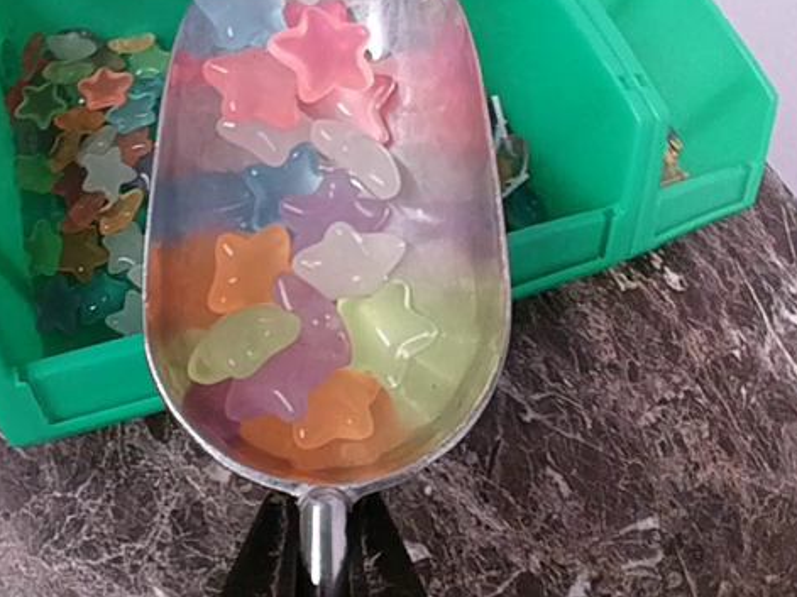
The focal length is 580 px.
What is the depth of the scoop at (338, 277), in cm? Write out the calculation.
True span ≈ 5.8 cm
Edges: (146, 277), (508, 277)
Apparent span = 508 − 146 = 362 px
Distance = focal length × true span / apparent span = 580 × 5.8 / 362 = 9.3 cm
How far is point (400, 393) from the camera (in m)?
0.087
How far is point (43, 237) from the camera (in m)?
0.198
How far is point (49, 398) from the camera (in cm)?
14.8
